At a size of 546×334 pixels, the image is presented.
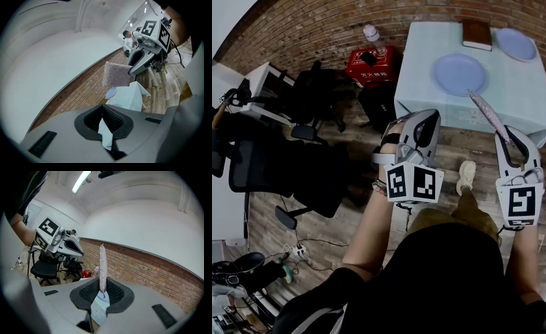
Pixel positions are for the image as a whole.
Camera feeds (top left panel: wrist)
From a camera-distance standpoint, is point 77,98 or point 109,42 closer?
point 77,98

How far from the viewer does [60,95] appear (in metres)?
0.642

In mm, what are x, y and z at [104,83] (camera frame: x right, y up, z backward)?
(10, -9, -159)

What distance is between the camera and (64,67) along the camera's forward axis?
670mm

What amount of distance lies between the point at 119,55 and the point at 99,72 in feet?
4.752

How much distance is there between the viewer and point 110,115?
0.255 feet

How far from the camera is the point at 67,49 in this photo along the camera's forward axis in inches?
29.22

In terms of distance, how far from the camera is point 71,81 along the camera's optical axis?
742mm

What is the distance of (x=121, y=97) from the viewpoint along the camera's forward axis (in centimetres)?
60.3

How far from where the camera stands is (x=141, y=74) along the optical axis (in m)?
1.801

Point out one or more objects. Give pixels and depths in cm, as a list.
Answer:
- plate (111, 92): 88.5 cm
- scrubber (116, 74): 14.9 cm

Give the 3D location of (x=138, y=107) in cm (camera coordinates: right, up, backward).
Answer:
(45.8, -32.9, -46.6)

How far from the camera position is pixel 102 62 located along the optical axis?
4.161 ft

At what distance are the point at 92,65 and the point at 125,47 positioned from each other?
2.444 metres

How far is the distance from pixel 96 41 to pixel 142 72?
2.257 metres

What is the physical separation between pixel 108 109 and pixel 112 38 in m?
2.450

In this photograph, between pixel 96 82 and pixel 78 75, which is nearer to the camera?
pixel 78 75

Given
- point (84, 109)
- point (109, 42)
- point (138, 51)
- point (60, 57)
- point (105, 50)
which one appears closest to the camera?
point (84, 109)
